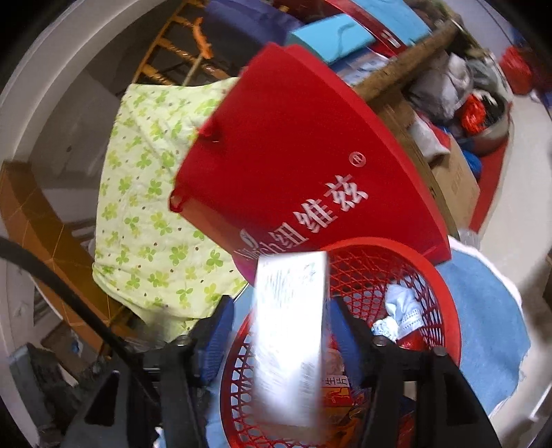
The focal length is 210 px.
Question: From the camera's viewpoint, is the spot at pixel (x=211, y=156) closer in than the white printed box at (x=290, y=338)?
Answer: nope

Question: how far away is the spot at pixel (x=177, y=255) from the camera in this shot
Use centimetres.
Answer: around 106.1 centimetres

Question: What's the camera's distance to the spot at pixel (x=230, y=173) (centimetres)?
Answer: around 20.7 centimetres

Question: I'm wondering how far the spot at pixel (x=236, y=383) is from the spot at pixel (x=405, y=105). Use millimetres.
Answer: around 673 millimetres

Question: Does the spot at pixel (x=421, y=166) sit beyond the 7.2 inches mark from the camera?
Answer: yep

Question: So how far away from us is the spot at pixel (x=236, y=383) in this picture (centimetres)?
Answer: around 20.3 centimetres

